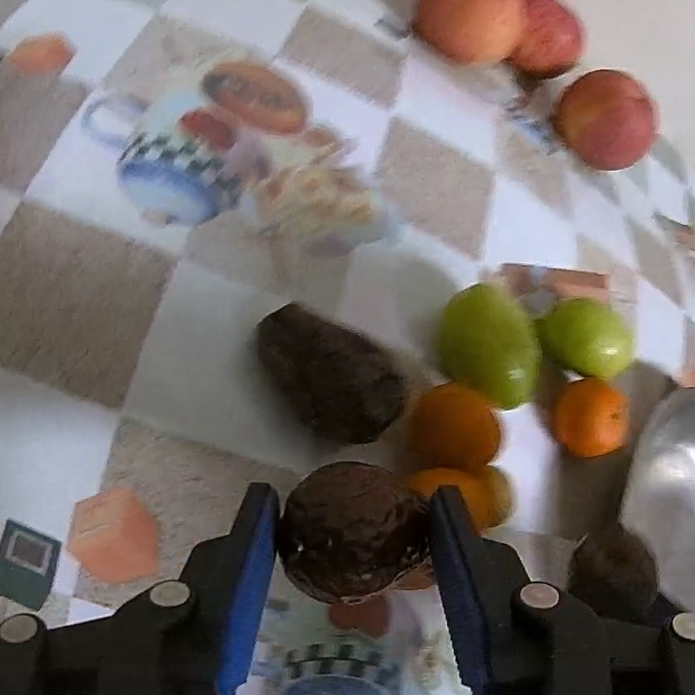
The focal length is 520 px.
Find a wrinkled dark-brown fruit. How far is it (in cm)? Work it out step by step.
Location: (340, 382)
Edges: (271, 314), (385, 428)
Size in the image = sqrt((385 - 271)^2 + (428 - 314)^2) = 161 px
True size ≈ 5.5 cm
Distance = focal length * true size / size in the image = 520 * 5.5 / 161 = 17.8 cm
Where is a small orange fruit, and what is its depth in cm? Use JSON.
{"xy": [587, 413], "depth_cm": 22.6}
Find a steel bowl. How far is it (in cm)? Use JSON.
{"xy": [690, 499], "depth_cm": 30.0}
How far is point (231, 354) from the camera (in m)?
0.183
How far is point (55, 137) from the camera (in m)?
0.170
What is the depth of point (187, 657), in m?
0.066
